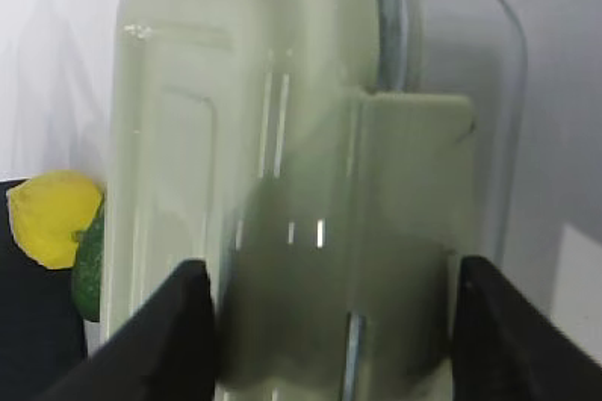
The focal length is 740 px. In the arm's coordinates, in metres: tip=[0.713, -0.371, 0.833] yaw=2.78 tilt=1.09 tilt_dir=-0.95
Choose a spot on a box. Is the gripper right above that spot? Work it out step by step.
Box: pixel (304, 214)
Going straight down, the gripper lands at: (330, 310)
Offset right in the picture ≈ 0.016 m (as if seen from straight overhead; perspective puts the point's pixel left of the landing spot)
Offset up in the picture ≈ 0.015 m
Picture right, in the arm's axes = (cos(yaw), sin(yaw)) = (cos(2.78), sin(2.78)) = (-0.935, 0.354)
Picture up, in the arm's axes = (-sin(yaw), cos(yaw)) = (-0.354, -0.935)
Move = offset right × picture right + offset up × picture up = 0.016 × (-0.935, 0.354) + 0.015 × (-0.354, -0.935) = (-0.020, -0.008) m
Target = tip + move = (0.713, -0.371) + (-0.020, -0.008) = (0.693, -0.379) m
Distance to move = √((-0.020)² + (-0.008)²) = 0.022 m
Lined up (within 0.02 m)? 0.022 ≥ 0.02, so no
